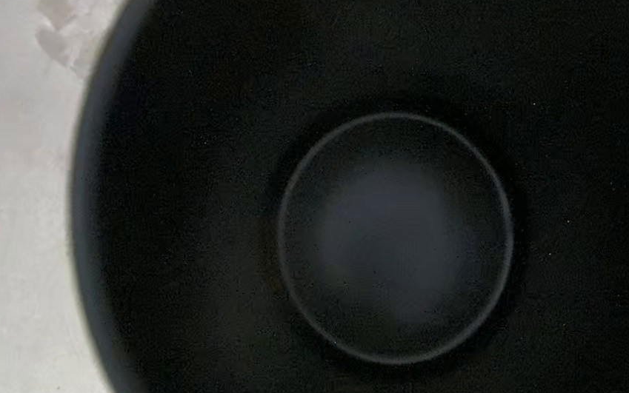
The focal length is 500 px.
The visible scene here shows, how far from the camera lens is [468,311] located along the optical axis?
0.407 feet

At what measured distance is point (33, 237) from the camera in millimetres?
189

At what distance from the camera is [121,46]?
64 mm

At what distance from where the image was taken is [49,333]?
7.24 inches

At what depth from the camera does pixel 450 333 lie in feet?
0.408

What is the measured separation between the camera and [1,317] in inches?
7.39

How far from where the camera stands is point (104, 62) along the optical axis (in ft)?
0.207
